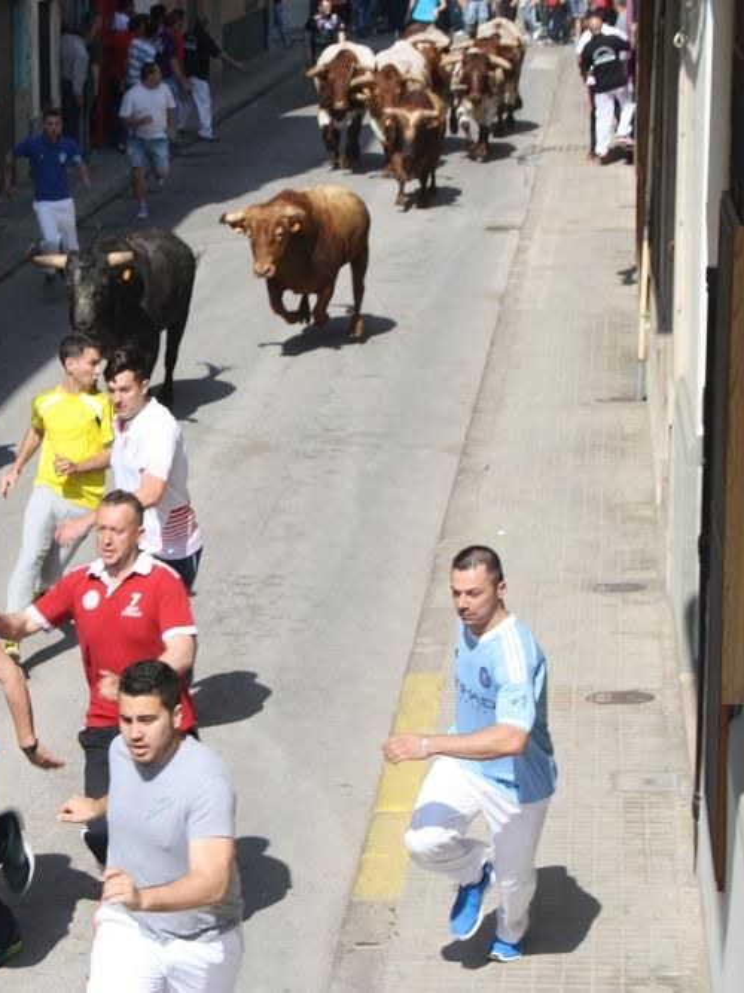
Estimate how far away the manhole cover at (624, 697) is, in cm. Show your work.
Opposite edges: (585, 698), (655, 697)
Actual span ~ 35.7 cm
Span in pixels = sqrt((655 - 585)**2 + (698 - 697)**2) = 70 px
Focal length ~ 2400 px
Distance from the camera = focal length * actual span / span in pixels = 2400 * 35.7 / 70 = 1224.0 cm
